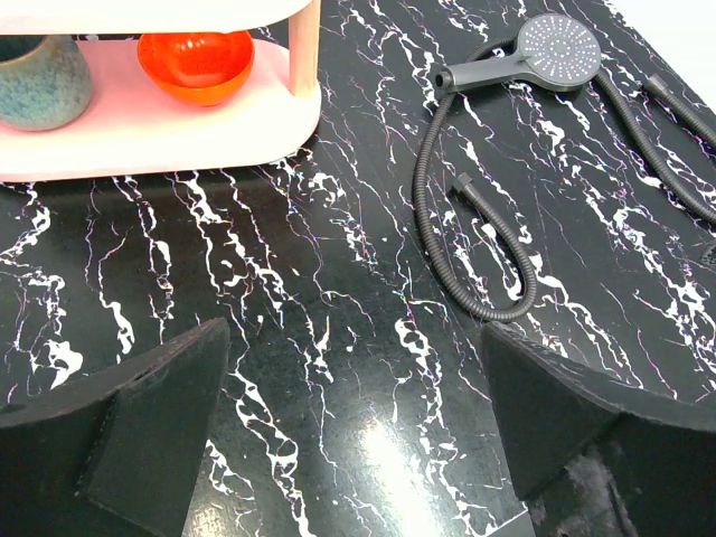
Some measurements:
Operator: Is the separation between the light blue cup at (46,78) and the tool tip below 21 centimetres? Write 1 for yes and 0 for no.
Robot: 0
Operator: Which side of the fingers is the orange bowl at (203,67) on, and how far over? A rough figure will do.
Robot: Left by 17 centimetres.
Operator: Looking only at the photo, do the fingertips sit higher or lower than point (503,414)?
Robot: Higher.
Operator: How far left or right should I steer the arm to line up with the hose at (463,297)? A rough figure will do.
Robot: Right by 11 centimetres.
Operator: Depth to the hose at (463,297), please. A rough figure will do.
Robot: 45 centimetres.
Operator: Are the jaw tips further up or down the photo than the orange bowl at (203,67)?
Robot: Down.
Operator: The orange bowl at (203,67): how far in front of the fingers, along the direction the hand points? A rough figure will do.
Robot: 38 centimetres.
